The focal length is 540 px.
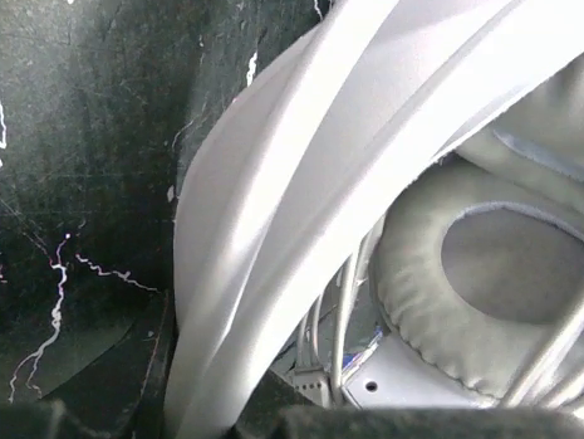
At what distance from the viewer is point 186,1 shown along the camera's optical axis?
0.340 ft

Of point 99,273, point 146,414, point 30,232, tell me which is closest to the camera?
point 146,414

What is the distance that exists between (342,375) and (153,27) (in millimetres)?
146

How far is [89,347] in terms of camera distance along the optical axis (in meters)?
0.13

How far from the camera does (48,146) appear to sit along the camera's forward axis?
9.3 cm

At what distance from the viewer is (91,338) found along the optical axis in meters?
0.13

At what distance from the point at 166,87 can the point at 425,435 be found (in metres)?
0.09

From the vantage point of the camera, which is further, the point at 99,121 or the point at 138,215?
the point at 138,215

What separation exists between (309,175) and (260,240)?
1.2cm

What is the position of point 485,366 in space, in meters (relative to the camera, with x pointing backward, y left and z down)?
(-0.190, -0.062, 0.048)

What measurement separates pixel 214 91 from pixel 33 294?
60mm

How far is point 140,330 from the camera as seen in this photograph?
111 millimetres

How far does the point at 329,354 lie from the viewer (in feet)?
0.68

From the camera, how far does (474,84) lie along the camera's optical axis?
0.07 m

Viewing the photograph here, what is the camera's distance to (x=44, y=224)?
100mm

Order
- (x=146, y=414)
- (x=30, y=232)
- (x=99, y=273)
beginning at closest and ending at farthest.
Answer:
(x=146, y=414), (x=30, y=232), (x=99, y=273)

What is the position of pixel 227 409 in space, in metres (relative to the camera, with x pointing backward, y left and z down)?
(-0.075, 0.009, 0.026)

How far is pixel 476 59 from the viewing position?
75 millimetres

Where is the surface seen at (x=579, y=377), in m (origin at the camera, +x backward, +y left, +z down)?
(-0.174, -0.083, 0.047)

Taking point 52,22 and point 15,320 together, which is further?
point 15,320

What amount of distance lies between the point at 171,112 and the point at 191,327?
4.9 cm

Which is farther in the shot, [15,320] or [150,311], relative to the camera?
[150,311]
